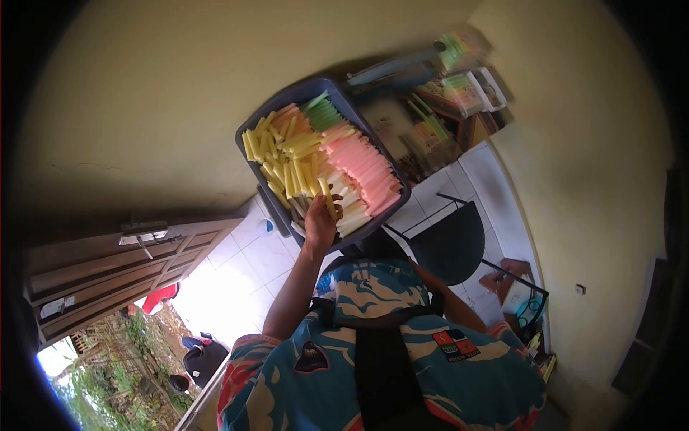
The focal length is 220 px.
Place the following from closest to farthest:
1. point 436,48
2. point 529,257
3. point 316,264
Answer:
1. point 316,264
2. point 436,48
3. point 529,257

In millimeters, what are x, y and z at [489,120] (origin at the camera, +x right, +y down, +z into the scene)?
(640, -434, 762)

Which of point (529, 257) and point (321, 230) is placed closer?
point (321, 230)

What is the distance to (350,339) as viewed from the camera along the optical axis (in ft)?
0.847

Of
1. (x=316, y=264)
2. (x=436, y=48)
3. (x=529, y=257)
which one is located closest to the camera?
(x=316, y=264)

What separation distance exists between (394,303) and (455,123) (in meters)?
0.738

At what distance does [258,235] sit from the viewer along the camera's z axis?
4.618 ft

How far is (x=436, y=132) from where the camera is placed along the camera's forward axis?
29.20 inches

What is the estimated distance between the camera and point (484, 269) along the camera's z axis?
1487 millimetres

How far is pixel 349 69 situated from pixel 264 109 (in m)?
0.303

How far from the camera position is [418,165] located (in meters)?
0.756

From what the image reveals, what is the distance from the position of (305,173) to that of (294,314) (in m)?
0.407

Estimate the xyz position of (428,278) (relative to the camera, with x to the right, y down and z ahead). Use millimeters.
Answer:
(246, 179, 605)

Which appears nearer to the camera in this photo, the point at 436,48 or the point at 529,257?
the point at 436,48

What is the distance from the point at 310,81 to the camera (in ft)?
1.982

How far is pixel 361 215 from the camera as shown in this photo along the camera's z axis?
0.646 m

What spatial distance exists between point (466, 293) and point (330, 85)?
168.3 cm

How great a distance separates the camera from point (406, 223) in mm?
1366

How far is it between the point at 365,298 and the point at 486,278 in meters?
1.491

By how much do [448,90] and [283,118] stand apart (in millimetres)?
658

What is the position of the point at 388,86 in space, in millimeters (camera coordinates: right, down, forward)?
(155, -478, 691)

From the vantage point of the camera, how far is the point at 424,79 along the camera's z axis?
723 millimetres

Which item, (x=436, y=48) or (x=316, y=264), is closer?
(x=316, y=264)
